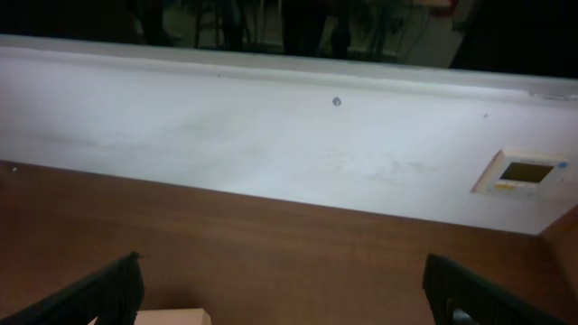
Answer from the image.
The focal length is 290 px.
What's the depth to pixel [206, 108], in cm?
around 64.6 cm

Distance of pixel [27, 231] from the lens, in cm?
around 73.9 cm

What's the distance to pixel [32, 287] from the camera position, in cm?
around 63.8 cm

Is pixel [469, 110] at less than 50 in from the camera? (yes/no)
yes

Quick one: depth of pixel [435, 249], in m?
around 0.719 m

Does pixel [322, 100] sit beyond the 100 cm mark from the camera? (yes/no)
no

